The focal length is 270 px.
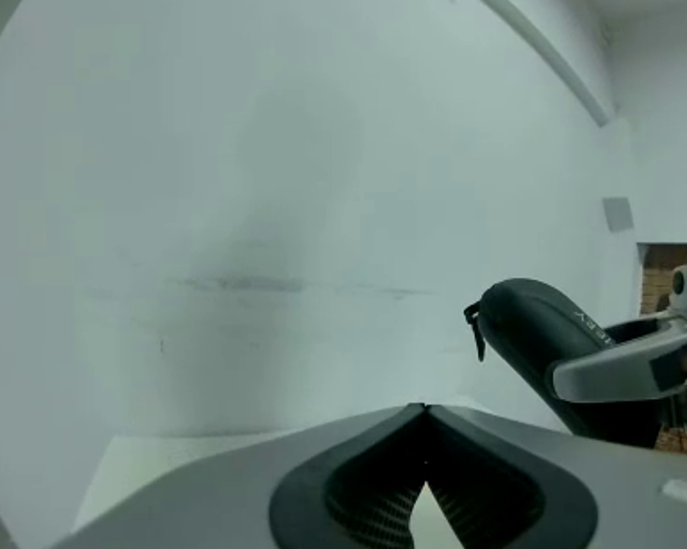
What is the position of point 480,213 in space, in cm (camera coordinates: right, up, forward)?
(35.4, 16.8, 63.4)

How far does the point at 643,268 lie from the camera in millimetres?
930

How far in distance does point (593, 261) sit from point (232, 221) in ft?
4.73

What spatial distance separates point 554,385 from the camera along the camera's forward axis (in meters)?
0.13

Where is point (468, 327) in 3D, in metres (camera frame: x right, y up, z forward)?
(0.320, -0.140, 0.639)

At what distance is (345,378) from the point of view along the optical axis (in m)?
0.53

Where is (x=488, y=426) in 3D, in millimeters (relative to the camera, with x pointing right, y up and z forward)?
(47, -54, 76)

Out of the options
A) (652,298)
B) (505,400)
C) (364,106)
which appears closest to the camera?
(364,106)

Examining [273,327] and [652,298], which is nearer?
[273,327]

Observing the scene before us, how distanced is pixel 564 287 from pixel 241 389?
1111 mm

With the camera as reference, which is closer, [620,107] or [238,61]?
[238,61]

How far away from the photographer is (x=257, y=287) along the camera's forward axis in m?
0.47

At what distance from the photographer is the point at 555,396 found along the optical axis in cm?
12.8

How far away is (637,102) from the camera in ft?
2.68

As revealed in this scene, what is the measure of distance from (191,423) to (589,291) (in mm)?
1516

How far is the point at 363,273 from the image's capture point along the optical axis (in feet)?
1.75

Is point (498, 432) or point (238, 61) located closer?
point (498, 432)

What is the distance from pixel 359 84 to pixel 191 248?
44.2 centimetres

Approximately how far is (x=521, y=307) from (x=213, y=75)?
56.8cm

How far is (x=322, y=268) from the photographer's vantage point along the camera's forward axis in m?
0.51

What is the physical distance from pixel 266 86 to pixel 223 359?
47.6 cm

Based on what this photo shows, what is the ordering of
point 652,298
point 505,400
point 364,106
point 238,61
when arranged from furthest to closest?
point 652,298, point 505,400, point 364,106, point 238,61

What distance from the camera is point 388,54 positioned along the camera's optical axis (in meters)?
0.51
